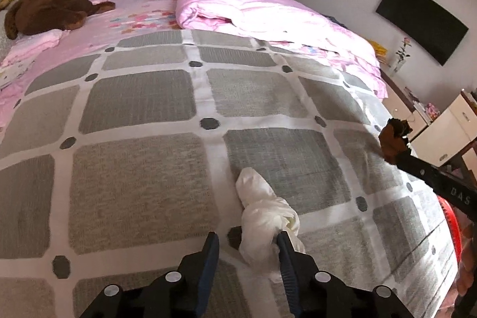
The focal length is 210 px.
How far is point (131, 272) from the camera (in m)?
0.10
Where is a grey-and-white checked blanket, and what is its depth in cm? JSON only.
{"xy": [139, 180], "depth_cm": 13.2}
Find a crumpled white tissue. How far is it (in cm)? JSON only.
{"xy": [262, 220], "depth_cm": 11.9}
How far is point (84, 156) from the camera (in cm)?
12.6
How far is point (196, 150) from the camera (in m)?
0.16
